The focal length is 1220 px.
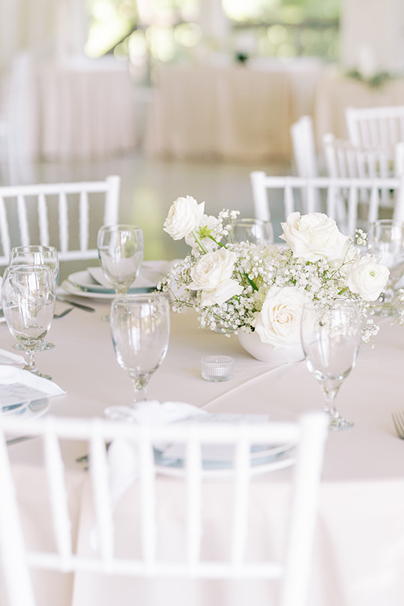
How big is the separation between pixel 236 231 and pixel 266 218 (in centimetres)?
42

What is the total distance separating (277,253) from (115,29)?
1122 centimetres

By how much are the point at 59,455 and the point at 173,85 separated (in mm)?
9771

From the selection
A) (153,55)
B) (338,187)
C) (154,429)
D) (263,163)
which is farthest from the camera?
(153,55)

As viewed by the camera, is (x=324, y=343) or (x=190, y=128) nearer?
(x=324, y=343)

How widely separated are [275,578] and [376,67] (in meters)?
10.4

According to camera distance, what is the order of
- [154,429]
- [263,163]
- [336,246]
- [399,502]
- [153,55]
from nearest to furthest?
[154,429] < [399,502] < [336,246] < [263,163] < [153,55]

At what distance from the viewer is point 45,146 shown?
35.6 feet

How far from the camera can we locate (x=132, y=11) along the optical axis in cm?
1284

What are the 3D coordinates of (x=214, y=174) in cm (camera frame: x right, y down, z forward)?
(10, -103, 982)

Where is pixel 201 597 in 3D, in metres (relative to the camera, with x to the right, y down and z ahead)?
(0.00, 0.41, 1.75)

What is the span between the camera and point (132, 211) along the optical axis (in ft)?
26.1

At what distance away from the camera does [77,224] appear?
7466 mm

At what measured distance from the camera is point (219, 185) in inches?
362

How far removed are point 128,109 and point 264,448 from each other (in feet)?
32.8

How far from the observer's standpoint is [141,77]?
1276 centimetres

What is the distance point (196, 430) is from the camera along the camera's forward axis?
4.45ft

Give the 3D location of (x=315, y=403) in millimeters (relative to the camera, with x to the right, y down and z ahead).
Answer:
(185, 163, 2011)

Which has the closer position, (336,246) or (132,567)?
(132,567)

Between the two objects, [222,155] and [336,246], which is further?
[222,155]

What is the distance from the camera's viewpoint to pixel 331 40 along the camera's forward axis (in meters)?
11.9

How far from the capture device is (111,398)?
2.04m

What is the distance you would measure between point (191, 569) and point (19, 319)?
2.57ft
